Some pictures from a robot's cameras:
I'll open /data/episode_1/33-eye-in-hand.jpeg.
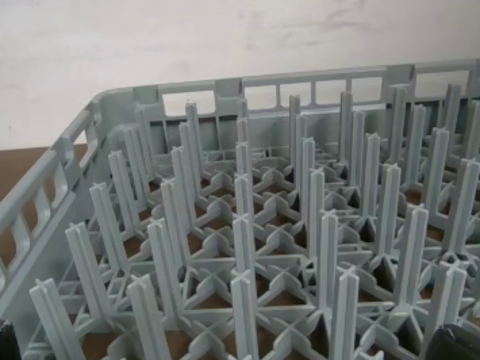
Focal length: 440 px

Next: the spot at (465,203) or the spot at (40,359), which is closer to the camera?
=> The spot at (40,359).
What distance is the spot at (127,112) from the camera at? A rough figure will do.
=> 51 cm.
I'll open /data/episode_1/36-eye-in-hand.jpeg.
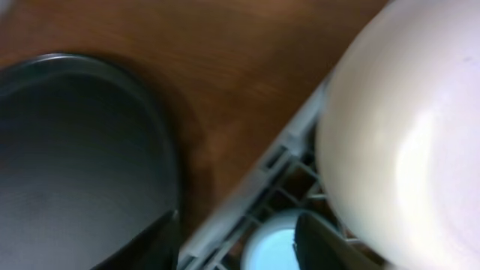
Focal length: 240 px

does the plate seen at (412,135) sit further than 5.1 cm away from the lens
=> Yes.
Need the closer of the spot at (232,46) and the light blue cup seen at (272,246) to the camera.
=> The light blue cup seen at (272,246).
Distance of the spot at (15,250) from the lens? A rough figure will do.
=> 26 cm.
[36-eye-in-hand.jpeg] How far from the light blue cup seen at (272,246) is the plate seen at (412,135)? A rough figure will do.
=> 13 cm.
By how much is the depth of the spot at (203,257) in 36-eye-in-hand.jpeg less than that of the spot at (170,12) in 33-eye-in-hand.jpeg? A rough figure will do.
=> 32 cm.
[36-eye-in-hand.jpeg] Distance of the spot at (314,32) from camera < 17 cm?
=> No.
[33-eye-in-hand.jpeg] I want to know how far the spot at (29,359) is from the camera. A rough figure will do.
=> 28 cm.
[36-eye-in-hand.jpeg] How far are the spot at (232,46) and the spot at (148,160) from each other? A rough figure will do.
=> 17 cm.
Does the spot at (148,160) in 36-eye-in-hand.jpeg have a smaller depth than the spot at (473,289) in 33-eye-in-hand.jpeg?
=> Yes.
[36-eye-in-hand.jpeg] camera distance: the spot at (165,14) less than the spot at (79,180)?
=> No.
